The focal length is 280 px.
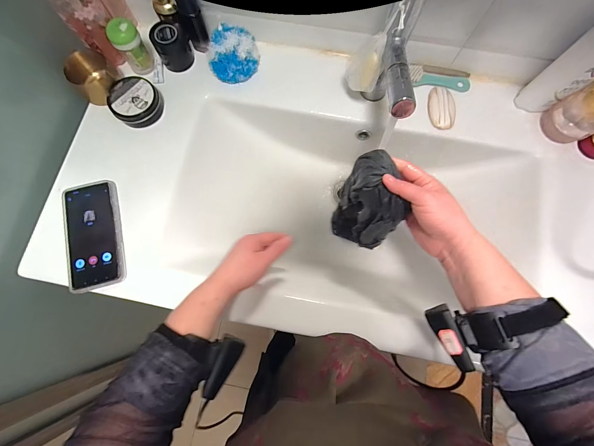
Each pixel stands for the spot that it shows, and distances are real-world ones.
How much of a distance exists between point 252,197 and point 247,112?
0.173 metres

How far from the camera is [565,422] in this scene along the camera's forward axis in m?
0.228

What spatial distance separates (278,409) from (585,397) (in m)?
0.255

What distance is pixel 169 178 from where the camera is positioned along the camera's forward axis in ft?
1.590

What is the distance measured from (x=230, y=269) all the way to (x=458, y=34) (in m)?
0.527

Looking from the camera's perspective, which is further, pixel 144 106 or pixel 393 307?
pixel 144 106

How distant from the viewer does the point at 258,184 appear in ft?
1.981

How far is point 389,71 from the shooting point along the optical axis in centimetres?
36.2

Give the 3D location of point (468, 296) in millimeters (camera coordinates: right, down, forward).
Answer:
(188, 80, 302)

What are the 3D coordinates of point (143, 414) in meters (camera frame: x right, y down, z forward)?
(-0.144, 0.179, 0.258)

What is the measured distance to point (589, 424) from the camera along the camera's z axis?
0.220 m

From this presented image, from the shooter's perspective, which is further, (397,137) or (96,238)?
(397,137)

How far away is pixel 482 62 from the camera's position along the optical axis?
1.668 feet

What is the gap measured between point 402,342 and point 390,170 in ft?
0.794

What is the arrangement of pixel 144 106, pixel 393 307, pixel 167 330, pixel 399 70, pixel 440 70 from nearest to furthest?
1. pixel 167 330
2. pixel 399 70
3. pixel 393 307
4. pixel 144 106
5. pixel 440 70

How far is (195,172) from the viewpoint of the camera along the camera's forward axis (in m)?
0.510

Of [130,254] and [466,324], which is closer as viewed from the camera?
[466,324]

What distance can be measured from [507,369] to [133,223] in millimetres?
526

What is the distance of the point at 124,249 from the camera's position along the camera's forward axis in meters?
0.437

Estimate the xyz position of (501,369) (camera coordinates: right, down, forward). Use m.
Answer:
(0.200, 0.143, 0.271)

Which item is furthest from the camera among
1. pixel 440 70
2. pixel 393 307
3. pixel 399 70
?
pixel 440 70

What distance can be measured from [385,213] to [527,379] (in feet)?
0.698

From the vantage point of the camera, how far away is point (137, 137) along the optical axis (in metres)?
0.501
